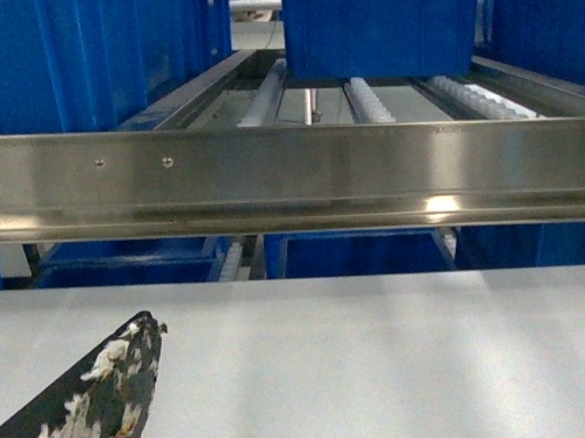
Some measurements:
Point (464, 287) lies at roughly 55.2 cm from the camera.
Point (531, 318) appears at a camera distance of 50.6 cm.
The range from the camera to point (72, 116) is 48.5 cm.
